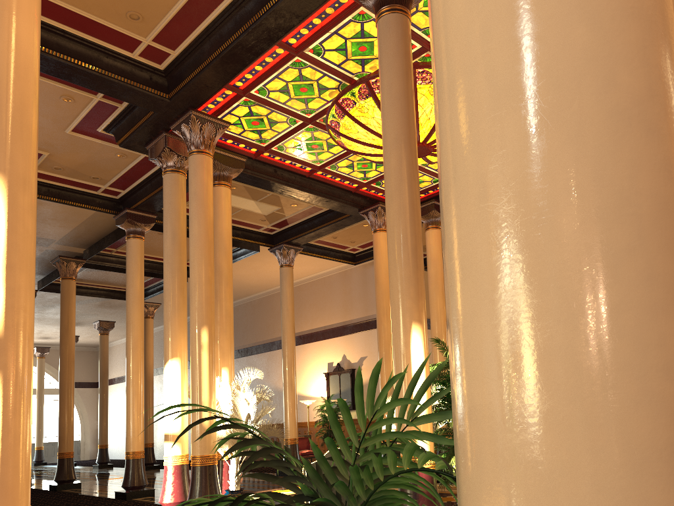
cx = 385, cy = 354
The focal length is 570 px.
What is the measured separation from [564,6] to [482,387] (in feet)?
1.56

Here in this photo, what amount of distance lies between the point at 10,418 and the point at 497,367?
3.05 meters

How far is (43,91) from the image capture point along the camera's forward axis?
8.17m

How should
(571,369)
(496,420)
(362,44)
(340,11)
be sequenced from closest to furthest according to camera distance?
(571,369), (496,420), (340,11), (362,44)

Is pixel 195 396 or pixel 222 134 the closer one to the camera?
pixel 195 396

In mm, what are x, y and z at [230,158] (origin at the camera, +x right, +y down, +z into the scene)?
(-2614, -3317, 9664)

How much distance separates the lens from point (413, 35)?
7.38 m

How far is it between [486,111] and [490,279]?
0.72ft

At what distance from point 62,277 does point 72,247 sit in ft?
3.27

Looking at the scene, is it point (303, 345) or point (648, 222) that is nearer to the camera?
point (648, 222)

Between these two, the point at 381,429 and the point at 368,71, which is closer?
the point at 381,429

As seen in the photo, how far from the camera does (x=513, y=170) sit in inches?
27.9

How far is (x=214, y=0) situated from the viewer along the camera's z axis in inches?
261

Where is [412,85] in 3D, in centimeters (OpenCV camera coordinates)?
(27, -271, 578)

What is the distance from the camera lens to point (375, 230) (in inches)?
493

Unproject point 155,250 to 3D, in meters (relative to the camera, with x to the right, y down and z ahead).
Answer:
(-6.22, -2.85, 15.56)

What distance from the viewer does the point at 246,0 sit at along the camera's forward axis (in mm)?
6590

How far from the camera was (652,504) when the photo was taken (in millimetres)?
630

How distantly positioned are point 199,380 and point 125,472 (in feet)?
15.3

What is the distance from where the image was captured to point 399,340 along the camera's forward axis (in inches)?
214

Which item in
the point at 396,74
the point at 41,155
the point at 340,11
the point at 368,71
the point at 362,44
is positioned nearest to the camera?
the point at 396,74

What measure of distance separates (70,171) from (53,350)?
24.1 meters

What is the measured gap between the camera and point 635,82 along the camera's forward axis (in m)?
0.69
